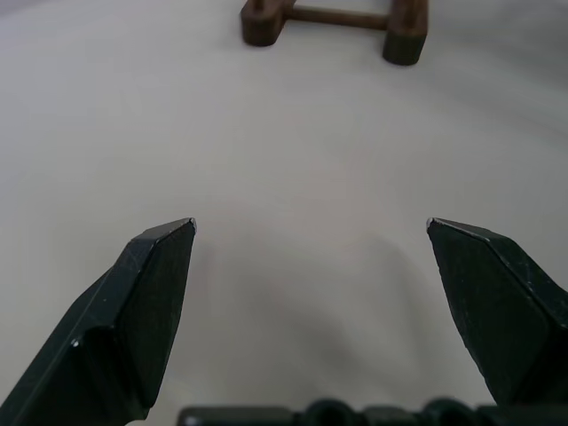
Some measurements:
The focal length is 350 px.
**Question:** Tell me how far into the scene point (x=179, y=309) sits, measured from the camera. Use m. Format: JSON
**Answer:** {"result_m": 0.085}

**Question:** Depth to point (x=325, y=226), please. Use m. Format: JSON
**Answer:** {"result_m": 0.139}

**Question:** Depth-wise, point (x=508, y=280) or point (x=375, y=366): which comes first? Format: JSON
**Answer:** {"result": "point (x=508, y=280)"}

